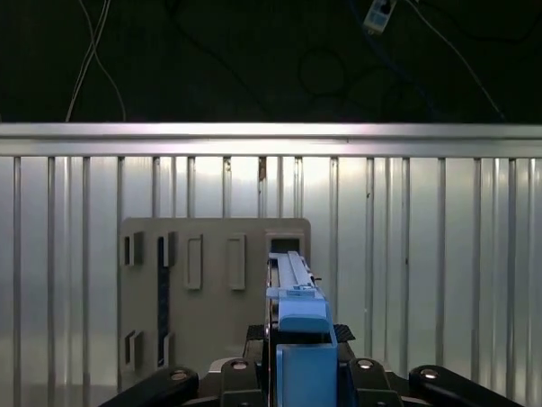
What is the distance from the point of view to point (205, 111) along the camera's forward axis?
1.243 meters

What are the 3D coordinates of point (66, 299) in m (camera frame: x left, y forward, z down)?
(0.232, 0.401, 0.108)

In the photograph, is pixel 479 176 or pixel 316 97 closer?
pixel 479 176

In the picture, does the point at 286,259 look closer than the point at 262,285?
Yes

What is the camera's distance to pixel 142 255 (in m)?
0.390

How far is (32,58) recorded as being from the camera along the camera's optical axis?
1.245 metres

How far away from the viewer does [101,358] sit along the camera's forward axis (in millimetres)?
401

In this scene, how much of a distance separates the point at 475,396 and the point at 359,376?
3.1 centimetres

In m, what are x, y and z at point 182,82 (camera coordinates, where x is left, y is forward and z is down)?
(0.306, 1.240, -0.421)

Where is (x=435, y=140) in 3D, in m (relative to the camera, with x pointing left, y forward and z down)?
(-0.183, 0.395, -0.070)

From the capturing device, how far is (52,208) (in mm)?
402

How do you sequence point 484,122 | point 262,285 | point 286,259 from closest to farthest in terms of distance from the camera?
1. point 286,259
2. point 262,285
3. point 484,122

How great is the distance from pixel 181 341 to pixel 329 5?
120.6cm

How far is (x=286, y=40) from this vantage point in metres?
1.225

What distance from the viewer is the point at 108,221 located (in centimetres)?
40.1

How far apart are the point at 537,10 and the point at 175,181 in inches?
57.40

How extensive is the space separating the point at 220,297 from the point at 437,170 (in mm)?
277

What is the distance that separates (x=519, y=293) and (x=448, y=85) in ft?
3.363

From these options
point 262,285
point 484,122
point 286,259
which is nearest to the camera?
point 286,259

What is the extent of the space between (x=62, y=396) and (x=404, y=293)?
1.323ft

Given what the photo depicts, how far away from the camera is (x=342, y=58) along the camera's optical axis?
1221 mm

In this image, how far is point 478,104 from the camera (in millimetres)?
1218
